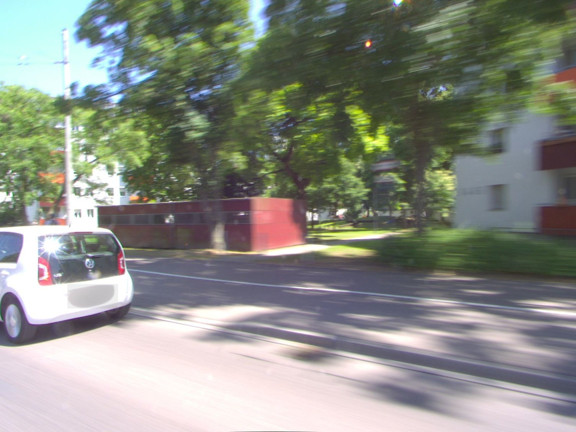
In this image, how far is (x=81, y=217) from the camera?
44049 mm

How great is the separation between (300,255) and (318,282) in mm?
5150

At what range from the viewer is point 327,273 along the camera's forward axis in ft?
28.8

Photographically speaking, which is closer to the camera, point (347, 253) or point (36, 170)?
point (347, 253)

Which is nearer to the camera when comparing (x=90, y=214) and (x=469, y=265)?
(x=469, y=265)

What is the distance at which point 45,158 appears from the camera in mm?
17701

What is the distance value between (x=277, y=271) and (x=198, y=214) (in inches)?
328

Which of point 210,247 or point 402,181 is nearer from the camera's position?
point 210,247

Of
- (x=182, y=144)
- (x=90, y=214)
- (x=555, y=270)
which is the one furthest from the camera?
(x=90, y=214)

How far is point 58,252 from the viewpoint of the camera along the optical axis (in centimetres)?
418

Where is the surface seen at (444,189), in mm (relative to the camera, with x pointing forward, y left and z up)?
(33376, -14349, 2305)

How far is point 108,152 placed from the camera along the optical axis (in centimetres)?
1996

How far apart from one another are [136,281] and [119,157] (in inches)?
728

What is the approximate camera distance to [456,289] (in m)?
6.74

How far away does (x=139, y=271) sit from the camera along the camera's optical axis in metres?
5.07

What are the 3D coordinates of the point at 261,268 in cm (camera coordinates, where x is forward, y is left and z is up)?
(973, 74, -138)

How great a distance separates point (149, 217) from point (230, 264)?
9413 mm

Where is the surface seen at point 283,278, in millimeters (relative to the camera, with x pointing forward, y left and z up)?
(8416, 116, -1425)

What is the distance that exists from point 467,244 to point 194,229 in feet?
38.4

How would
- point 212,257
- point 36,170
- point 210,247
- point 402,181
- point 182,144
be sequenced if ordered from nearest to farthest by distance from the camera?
1. point 212,257
2. point 182,144
3. point 210,247
4. point 36,170
5. point 402,181

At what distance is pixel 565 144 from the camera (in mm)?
15004

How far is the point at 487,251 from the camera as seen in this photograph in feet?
26.9

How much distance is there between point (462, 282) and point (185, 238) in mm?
12660
